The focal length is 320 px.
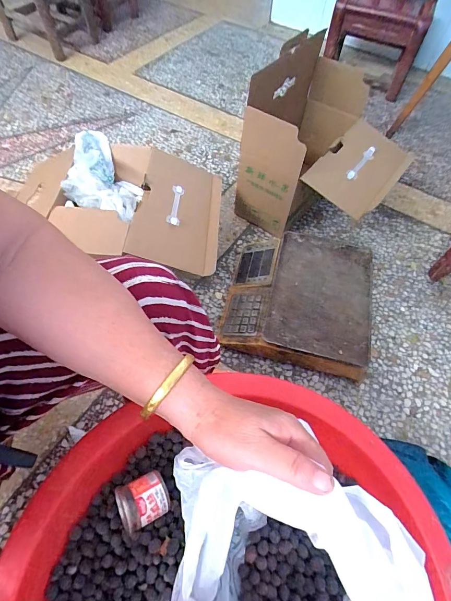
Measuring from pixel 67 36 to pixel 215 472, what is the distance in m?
2.32

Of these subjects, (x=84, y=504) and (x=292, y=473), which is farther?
(x=84, y=504)

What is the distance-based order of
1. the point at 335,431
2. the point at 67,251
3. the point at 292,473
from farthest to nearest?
the point at 335,431 → the point at 67,251 → the point at 292,473

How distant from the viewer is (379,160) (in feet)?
2.86

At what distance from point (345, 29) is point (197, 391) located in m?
1.66

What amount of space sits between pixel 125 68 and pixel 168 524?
192.2 cm

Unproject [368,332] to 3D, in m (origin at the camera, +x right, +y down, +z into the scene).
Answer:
(0.319, 0.070, 0.718)

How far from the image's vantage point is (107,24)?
1785mm

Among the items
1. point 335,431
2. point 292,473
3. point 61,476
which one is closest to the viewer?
point 292,473

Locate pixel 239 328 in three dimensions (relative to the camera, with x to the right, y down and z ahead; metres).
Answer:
(0.033, 0.067, 0.776)

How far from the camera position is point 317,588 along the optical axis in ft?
1.27

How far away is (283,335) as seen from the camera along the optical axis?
71.6 centimetres

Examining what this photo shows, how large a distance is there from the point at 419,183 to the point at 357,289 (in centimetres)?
67.0

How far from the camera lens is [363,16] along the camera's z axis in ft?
3.85

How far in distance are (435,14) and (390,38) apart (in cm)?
15.9

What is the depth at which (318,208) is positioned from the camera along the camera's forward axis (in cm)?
107.7

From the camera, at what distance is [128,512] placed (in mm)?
399

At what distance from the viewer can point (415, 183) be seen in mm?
1170

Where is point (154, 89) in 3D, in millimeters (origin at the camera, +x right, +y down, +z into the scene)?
(-326, -964, 1477)

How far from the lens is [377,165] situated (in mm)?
864

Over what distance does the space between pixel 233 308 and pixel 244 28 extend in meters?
1.66

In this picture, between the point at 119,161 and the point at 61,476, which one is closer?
the point at 61,476

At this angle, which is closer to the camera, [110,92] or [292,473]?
[292,473]
